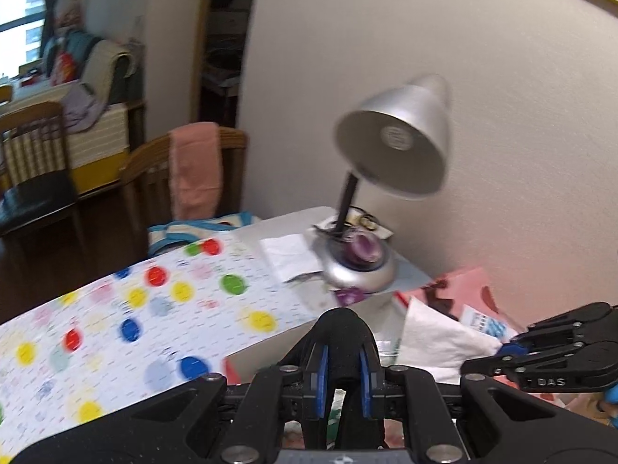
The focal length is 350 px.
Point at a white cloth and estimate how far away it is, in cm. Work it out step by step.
Location: (290, 257)
Edge pixels: (268, 262), (310, 249)
Apparent span = √((310 − 268)² + (262 − 249)²) = 44 px
True span ≈ 8.8 cm
Depth = focal length × true span / apparent span = 350 × 8.8 / 44 = 70.0 cm
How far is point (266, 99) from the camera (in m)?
0.921
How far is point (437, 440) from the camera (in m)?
0.063
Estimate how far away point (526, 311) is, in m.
0.647
